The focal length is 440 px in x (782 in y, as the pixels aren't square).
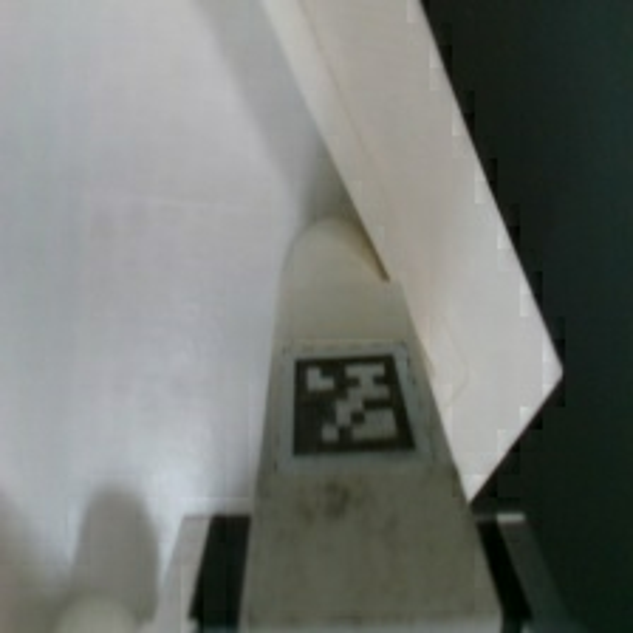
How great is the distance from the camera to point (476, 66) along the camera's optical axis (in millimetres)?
134

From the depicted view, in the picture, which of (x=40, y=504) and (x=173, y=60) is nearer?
(x=173, y=60)

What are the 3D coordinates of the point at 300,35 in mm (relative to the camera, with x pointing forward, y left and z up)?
(102, 5, 36)

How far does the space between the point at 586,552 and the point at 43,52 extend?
216 millimetres

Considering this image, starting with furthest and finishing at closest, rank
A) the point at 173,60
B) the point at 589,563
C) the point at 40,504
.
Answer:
the point at 589,563
the point at 40,504
the point at 173,60

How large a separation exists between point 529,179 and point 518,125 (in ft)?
0.037

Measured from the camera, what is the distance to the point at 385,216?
0.373 feet

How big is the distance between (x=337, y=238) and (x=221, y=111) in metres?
0.039

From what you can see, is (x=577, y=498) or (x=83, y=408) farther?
(x=577, y=498)

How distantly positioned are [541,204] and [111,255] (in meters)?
0.136

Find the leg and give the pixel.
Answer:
(351, 397)

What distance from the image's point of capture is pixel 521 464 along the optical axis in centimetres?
16.9

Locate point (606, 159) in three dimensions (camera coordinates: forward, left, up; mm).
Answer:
(145, -92, 28)

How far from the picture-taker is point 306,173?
0.442 ft

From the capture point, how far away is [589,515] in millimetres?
178

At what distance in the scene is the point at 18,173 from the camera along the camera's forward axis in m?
0.128

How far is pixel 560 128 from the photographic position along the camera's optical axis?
141 millimetres

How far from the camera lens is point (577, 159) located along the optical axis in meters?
0.144
